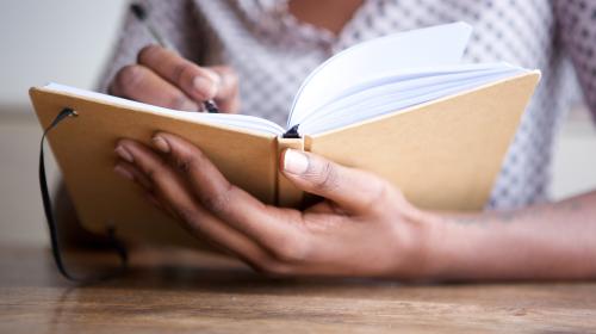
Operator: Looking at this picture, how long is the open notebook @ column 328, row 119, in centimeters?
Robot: 24.6
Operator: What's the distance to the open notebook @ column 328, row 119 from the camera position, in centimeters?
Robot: 53.0
